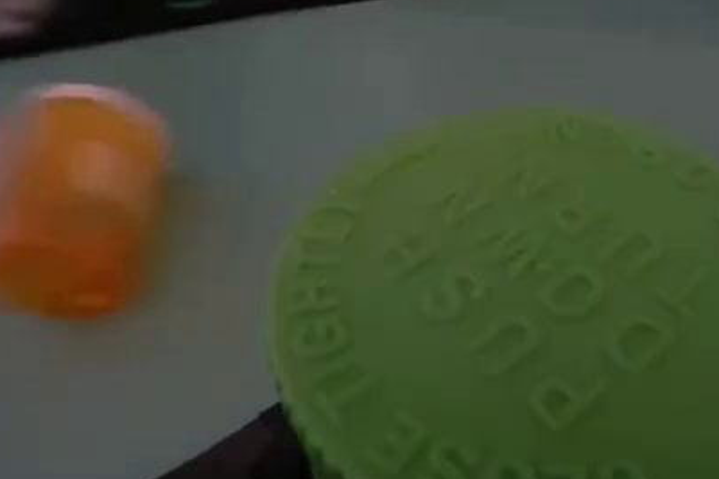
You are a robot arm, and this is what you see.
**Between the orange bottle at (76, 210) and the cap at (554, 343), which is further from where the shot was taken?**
The orange bottle

